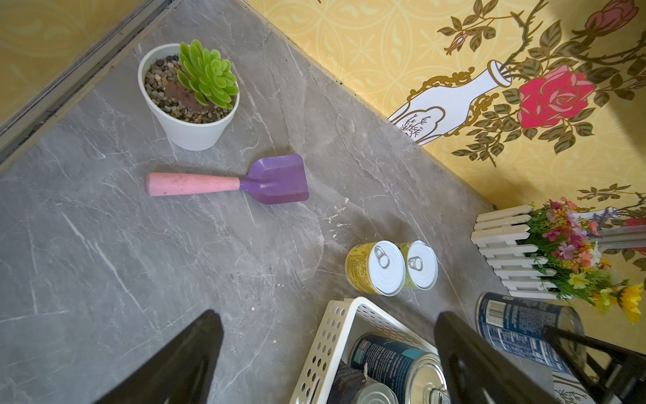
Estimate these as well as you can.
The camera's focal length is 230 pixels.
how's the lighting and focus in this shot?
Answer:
It's evenly lit and mostly sharp, though the gripper fingers up close are dark and blurry.
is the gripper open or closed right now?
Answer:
It's open, with a wide gap between the two dark fingers.
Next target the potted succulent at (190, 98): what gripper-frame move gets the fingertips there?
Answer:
Left: 14.2cm, then up: 6.6cm, then forward: 19.5cm
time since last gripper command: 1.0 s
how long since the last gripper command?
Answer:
1.0 s
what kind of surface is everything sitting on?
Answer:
A grey marble-look surface with pale veins.
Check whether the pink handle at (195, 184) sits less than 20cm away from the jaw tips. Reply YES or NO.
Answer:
NO
